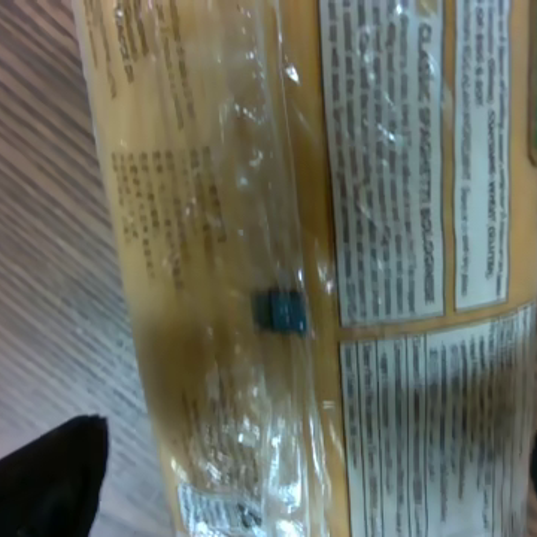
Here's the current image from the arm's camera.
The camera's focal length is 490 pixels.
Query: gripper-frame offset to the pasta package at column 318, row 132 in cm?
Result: left by 0.0 centimeters; up by 6.0 centimeters; back by 0.2 centimeters
